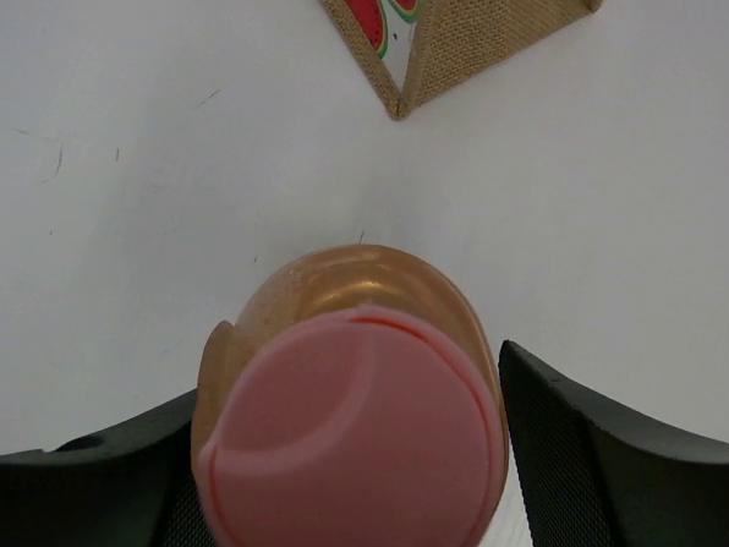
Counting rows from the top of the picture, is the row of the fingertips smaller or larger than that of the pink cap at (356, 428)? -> smaller
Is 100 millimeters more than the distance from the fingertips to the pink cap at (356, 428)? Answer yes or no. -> yes
